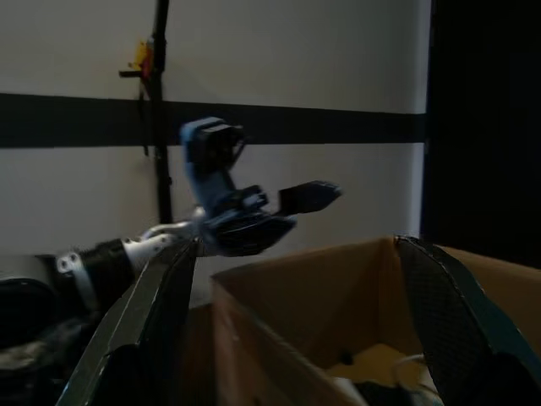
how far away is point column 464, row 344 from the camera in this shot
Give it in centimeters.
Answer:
Its depth is about 7.1 cm.
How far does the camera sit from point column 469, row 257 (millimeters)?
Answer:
About 407 mm.
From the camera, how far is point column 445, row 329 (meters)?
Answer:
Its depth is about 0.078 m.
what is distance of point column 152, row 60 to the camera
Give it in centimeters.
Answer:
Point column 152, row 60 sits about 67.0 cm away.
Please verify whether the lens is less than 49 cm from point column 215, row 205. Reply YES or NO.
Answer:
YES
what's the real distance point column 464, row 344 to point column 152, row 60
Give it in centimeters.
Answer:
Roughly 72.4 cm in a straight line.
